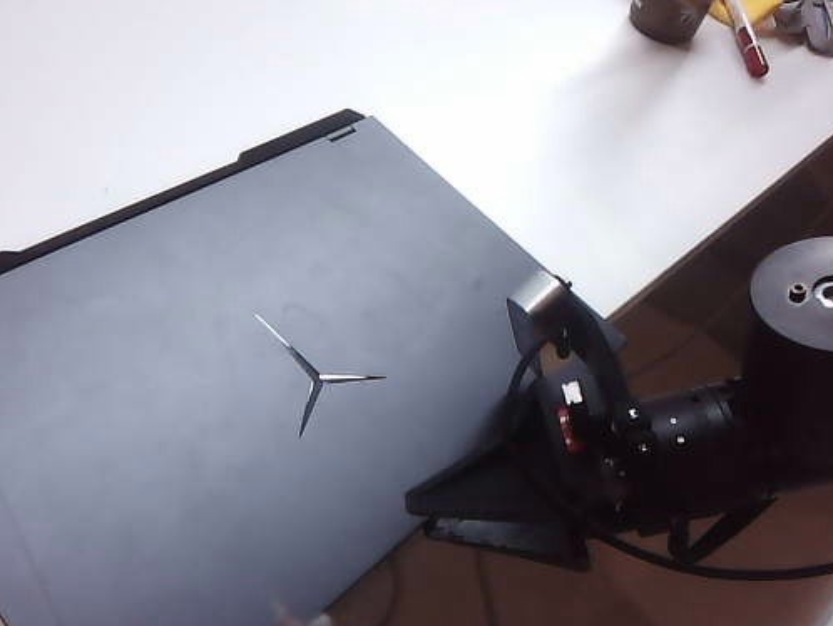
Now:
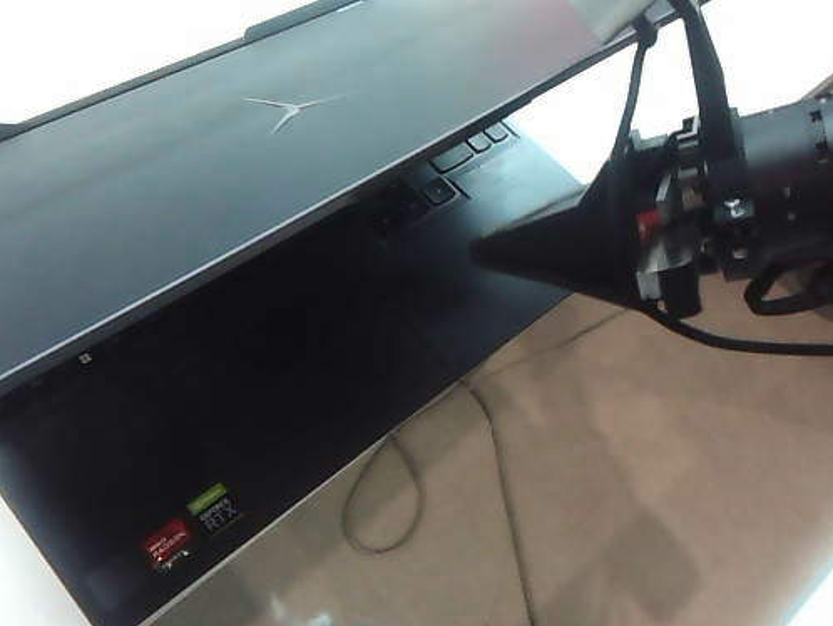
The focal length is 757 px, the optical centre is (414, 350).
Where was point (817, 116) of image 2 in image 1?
moved
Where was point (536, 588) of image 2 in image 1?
out of view
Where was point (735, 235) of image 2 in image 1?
moved
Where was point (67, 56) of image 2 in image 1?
[65, 173]
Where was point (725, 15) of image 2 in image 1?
[675, 132]
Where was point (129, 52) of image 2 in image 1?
[124, 169]
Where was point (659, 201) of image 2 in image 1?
moved
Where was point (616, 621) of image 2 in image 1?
out of view
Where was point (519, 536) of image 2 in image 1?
[496, 624]
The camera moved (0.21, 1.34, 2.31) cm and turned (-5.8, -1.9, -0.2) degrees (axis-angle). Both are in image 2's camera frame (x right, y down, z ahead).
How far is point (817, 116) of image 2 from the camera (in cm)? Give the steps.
Match in image 1: it moved, so can't triangulate
Depth by eye ≈ 26.1 cm
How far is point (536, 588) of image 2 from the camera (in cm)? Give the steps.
Match in image 1: out of view, so can't triangulate
Depth by eye ≈ 117.8 cm
